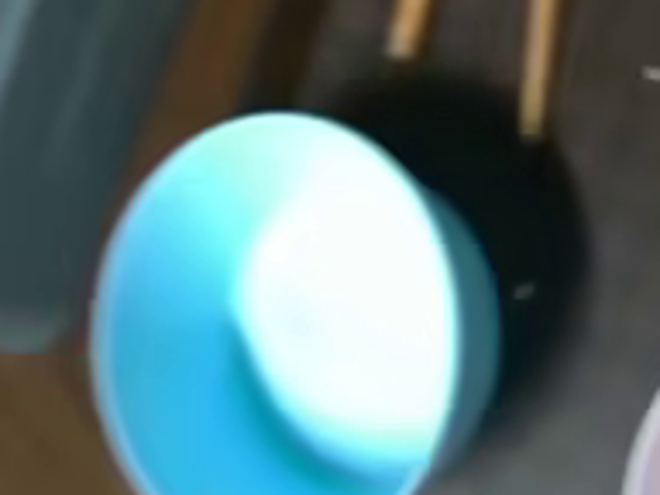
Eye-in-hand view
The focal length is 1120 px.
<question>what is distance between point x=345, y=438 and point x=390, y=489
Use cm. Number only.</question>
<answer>3.3</answer>
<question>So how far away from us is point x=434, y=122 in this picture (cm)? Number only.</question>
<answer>33.1</answer>
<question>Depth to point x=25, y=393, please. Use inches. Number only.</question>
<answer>16.8</answer>
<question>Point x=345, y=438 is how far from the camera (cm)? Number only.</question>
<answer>34.1</answer>
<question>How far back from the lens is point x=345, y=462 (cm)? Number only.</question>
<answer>34.0</answer>
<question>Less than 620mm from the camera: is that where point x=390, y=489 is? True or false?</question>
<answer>true</answer>
